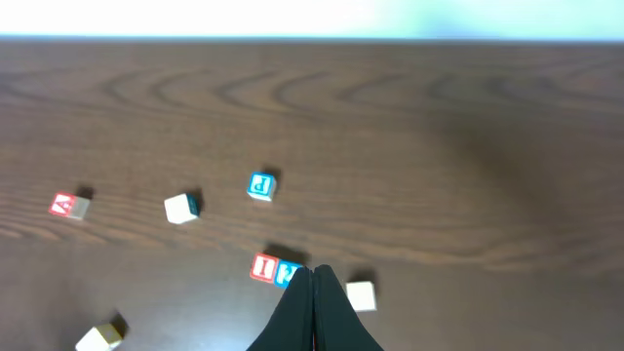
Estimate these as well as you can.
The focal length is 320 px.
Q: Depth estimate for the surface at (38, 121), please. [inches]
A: 20.4 inches.
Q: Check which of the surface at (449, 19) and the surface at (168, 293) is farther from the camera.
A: The surface at (449, 19).
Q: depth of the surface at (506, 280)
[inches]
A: 15.7 inches.
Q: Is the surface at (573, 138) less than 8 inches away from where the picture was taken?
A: No.
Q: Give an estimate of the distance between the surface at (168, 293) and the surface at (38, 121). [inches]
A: 14.6 inches.
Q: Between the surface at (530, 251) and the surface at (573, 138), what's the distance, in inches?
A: 7.0 inches.
